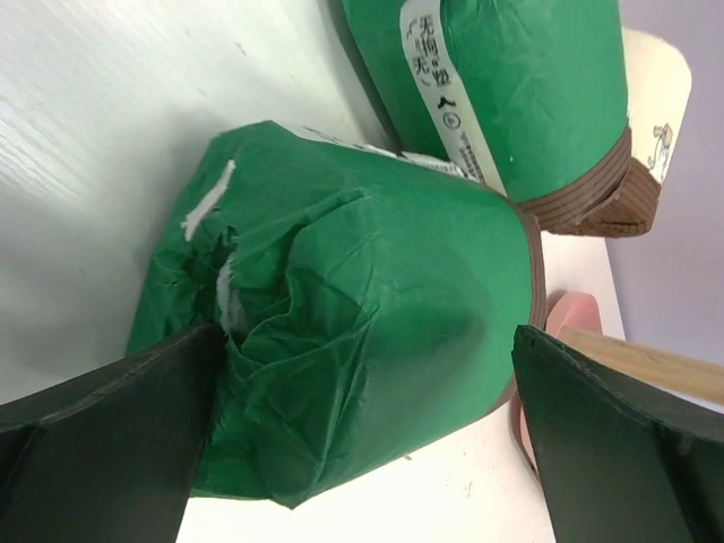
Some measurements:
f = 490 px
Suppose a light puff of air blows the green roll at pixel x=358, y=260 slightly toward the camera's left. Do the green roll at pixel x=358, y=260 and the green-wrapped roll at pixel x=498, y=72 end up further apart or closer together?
further apart
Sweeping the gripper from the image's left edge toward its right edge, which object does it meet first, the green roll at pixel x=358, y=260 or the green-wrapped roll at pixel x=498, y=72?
the green roll
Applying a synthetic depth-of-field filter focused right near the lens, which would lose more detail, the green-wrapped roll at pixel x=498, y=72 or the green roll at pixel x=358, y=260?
the green-wrapped roll
